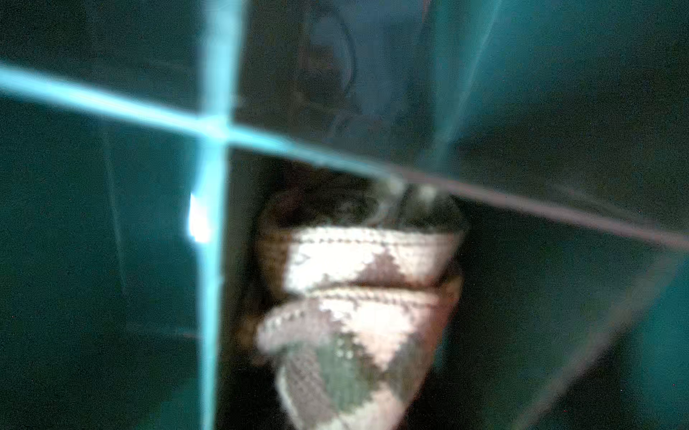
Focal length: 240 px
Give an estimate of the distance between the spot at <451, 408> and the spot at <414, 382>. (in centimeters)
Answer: 5.0 cm
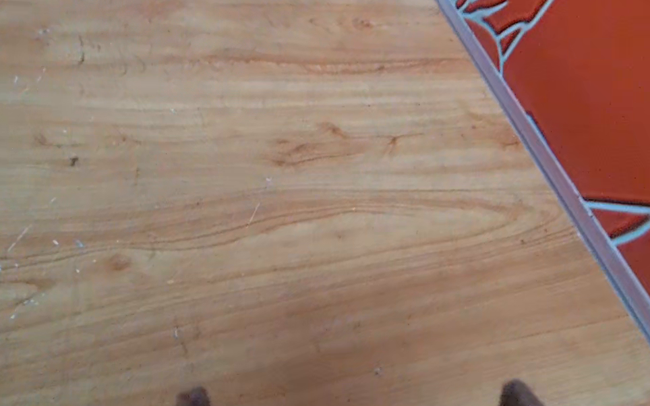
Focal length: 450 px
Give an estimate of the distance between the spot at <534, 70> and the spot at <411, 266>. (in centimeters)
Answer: 26.1 cm
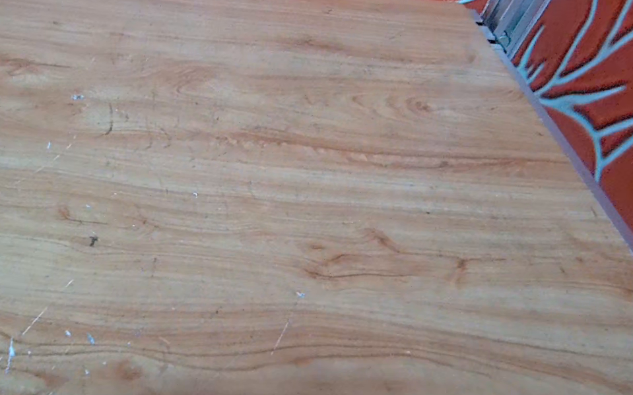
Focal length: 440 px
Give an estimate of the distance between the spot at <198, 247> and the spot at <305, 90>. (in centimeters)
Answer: 14.6 cm
